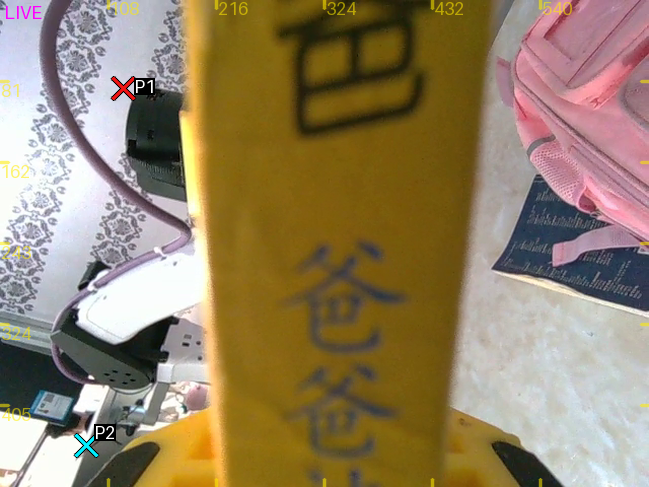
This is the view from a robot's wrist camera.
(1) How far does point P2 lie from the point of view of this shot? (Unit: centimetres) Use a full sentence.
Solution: The estimated depth of point P2 from the camera is 89.5cm.
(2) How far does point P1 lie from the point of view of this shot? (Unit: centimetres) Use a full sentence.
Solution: The distance from the camera to point P1 is 63.7cm.
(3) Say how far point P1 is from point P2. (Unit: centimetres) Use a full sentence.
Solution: The direct distance between point P1 and point P2 works out to 78.2cm.
